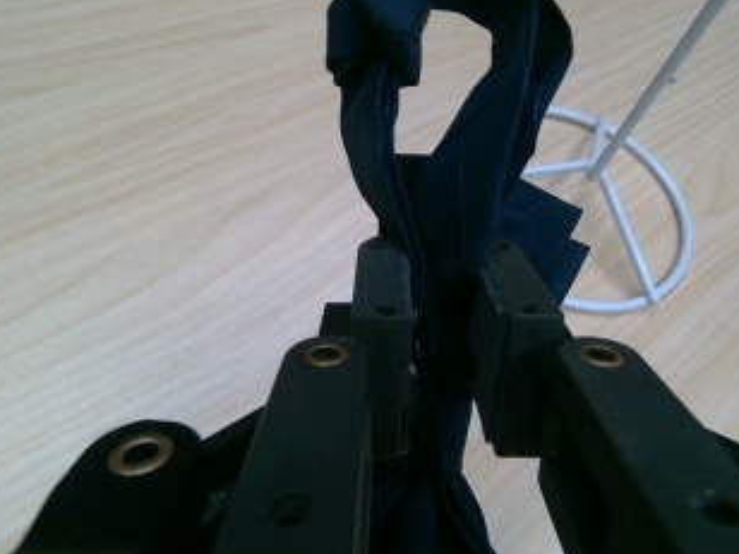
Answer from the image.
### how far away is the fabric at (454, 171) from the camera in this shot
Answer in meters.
0.098

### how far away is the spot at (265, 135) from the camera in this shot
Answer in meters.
0.274

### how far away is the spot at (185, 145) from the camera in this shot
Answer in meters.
0.264

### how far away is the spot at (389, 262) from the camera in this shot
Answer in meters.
0.098

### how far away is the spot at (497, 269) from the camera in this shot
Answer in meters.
0.097

